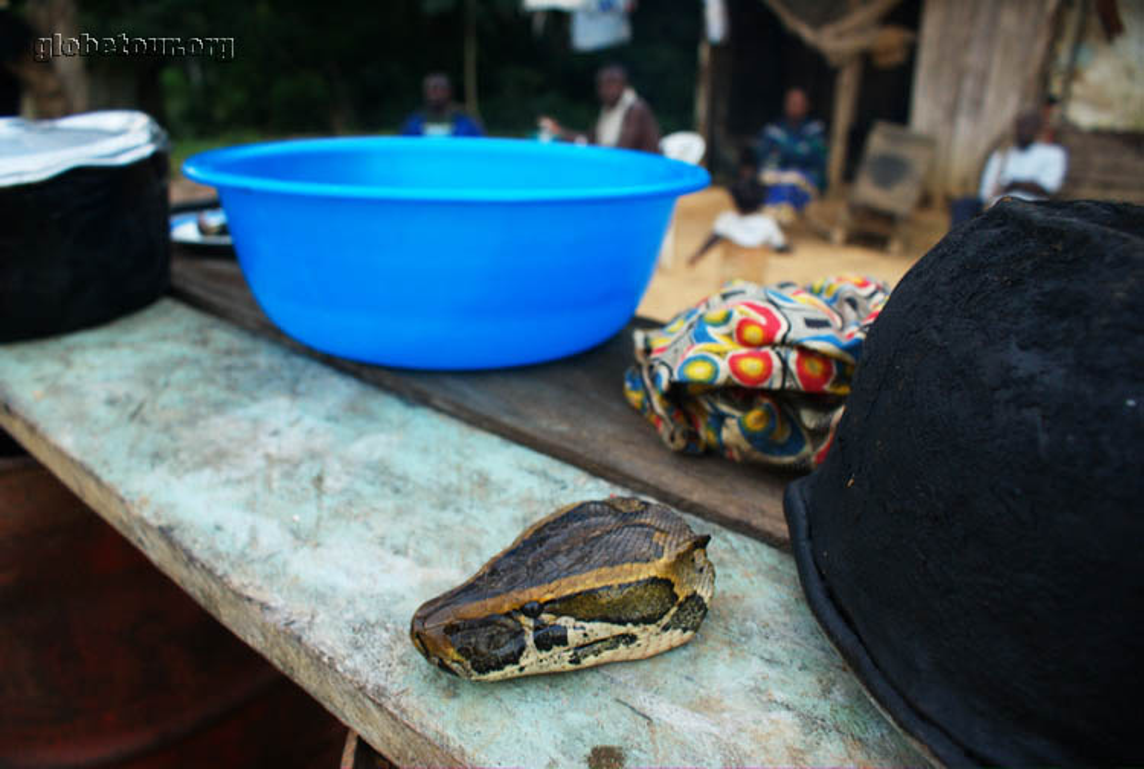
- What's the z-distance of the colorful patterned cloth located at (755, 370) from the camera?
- It's about 0.543m away.
